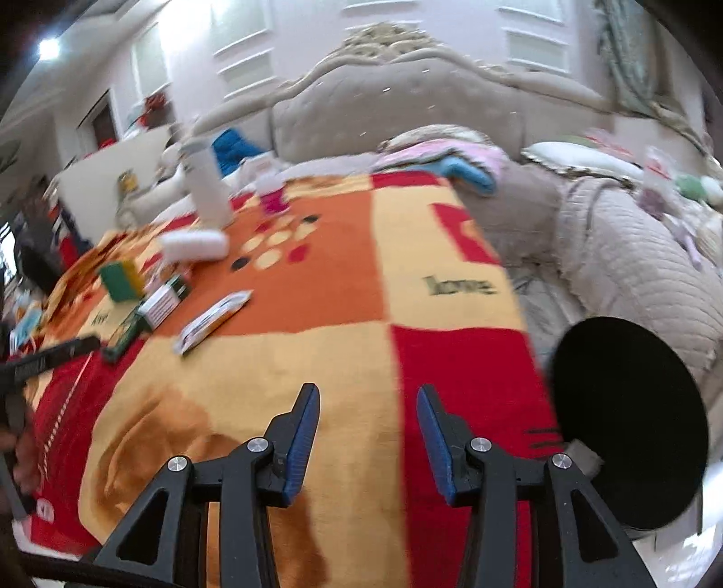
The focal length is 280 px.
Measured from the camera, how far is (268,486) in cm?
6.5

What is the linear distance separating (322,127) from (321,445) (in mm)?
1661

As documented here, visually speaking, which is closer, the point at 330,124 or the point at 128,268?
the point at 128,268

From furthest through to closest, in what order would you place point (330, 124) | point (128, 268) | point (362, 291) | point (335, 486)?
point (330, 124) → point (128, 268) → point (362, 291) → point (335, 486)

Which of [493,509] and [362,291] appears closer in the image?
[493,509]

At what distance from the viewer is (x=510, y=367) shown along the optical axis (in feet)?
0.517

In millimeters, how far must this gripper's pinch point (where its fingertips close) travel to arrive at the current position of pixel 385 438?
24

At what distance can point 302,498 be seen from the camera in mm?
114

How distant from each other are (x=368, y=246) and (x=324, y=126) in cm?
146.4

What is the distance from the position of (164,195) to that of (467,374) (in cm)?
207.8

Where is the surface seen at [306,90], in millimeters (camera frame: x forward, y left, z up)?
(1206, 338, 1362)

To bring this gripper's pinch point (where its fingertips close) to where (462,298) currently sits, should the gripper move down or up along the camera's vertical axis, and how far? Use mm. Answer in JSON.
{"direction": "up", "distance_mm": 54}

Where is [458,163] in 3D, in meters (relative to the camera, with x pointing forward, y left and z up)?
(0.788, -0.317, 0.527)

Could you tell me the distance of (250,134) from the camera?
4.708 feet

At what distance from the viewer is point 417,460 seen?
0.393ft

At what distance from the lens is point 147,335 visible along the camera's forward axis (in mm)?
237

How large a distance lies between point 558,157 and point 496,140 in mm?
404

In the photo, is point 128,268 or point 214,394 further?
point 128,268

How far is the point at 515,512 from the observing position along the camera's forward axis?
0.157 feet

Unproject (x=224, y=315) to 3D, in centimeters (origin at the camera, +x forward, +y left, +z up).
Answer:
(22.7, 12.4, 0.5)

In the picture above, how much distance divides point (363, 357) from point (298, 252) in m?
0.175

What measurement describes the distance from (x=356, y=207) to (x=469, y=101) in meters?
1.348

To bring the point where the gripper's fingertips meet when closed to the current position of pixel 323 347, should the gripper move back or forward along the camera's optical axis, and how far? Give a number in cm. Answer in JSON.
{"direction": "forward", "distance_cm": 5.4}

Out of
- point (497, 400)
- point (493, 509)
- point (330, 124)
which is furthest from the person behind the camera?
point (330, 124)

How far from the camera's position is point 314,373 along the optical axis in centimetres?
16.9

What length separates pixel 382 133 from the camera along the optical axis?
126.9 cm

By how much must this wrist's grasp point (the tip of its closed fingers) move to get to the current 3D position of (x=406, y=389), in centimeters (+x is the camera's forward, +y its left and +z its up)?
(2.1, -2.3, -0.1)
